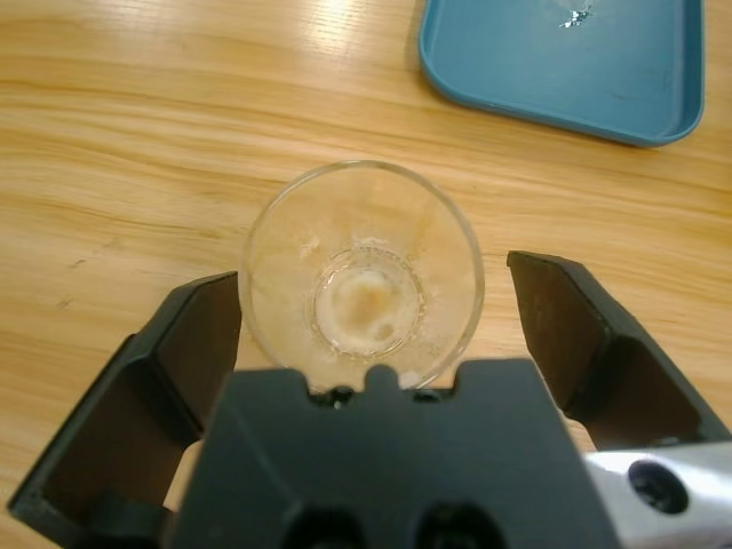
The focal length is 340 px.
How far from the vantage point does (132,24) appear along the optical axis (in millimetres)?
202

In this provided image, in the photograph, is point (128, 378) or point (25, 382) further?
point (25, 382)

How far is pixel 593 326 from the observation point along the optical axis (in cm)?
7.7

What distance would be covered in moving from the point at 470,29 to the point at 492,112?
0.055m

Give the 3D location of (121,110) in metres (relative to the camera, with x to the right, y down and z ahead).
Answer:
(-0.146, -0.108, 0.195)

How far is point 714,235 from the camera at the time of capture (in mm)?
192

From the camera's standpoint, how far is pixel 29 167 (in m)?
0.189

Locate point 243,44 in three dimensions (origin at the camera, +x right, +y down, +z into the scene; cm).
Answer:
(-7.8, -15.1, 20.1)

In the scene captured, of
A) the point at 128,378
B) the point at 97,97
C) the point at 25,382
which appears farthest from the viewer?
the point at 97,97

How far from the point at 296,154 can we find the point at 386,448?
18.4 centimetres

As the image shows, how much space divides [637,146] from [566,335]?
0.182m

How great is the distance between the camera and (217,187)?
19.0 centimetres

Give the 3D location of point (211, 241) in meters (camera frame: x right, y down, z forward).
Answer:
(-0.089, -0.030, 0.185)

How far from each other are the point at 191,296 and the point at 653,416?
0.108 m

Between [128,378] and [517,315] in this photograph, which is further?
[517,315]

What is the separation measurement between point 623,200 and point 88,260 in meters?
0.300

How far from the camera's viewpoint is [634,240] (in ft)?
0.624

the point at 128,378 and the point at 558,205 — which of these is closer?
the point at 128,378

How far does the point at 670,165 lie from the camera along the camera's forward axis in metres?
0.197

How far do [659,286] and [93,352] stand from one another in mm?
308

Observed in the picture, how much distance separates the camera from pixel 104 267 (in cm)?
18.3

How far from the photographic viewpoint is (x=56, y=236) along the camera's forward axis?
0.184 metres

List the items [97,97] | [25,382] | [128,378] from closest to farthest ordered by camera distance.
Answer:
1. [128,378]
2. [25,382]
3. [97,97]
